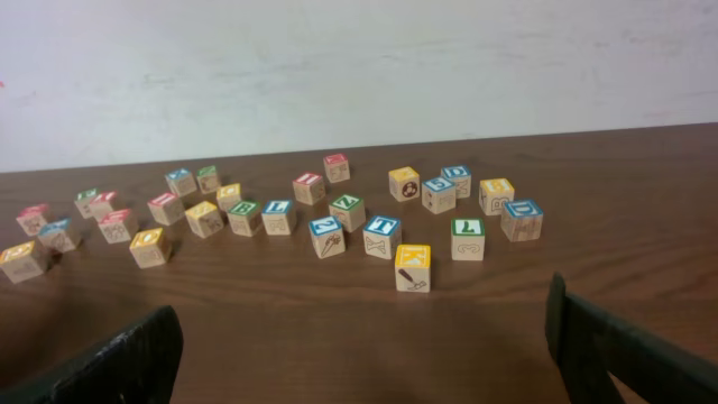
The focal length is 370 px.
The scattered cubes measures 4 centimetres across.
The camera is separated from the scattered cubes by 36 centimetres.
